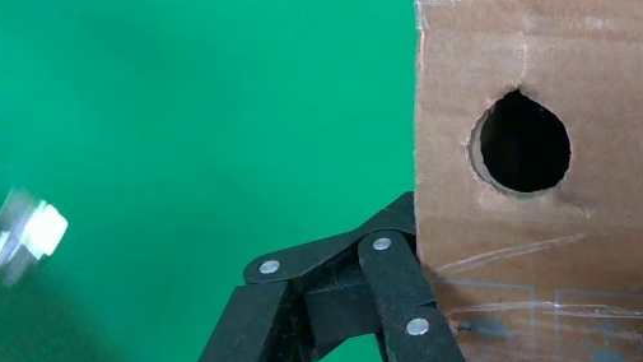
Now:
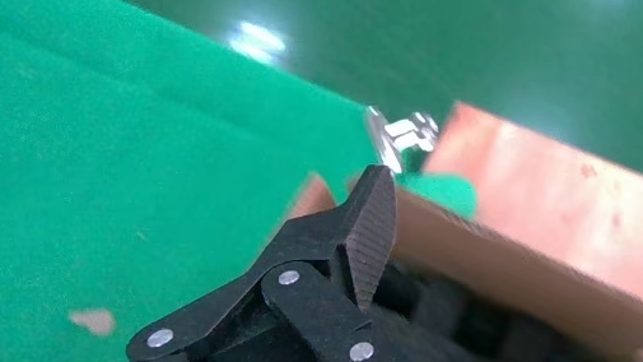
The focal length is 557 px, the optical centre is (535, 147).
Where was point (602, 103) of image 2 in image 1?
out of view
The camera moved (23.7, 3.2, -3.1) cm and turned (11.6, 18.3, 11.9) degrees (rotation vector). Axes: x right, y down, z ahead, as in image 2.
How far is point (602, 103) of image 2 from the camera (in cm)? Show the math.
Match in image 1: out of view, so can't triangulate
Depth ≈ 60.0 cm
